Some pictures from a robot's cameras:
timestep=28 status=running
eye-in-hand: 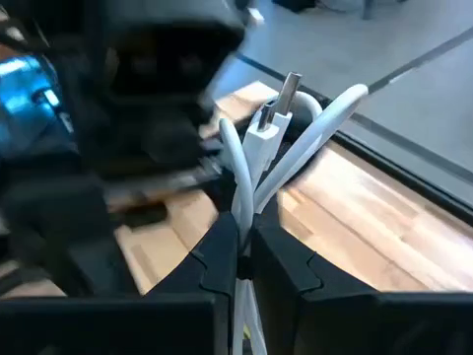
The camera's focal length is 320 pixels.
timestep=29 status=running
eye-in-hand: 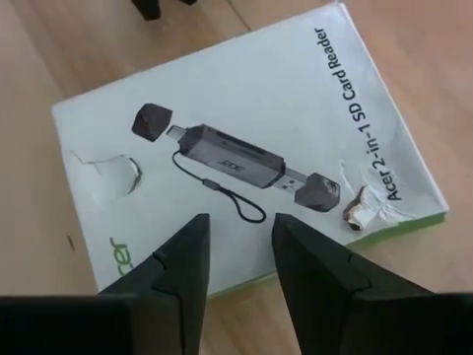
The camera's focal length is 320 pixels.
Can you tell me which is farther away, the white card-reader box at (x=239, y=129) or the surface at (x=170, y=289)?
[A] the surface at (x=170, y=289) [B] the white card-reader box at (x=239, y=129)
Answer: B
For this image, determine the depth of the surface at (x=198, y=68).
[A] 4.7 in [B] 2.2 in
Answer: A
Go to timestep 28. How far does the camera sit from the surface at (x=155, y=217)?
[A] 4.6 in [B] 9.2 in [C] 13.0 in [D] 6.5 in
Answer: D
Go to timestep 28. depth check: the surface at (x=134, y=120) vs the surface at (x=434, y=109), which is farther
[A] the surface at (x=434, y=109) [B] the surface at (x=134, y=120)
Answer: A
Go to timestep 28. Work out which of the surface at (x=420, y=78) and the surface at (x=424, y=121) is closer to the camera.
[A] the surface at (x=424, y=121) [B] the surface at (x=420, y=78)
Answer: A
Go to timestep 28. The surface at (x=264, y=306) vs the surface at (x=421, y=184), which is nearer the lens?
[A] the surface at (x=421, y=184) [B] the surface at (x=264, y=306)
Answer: B
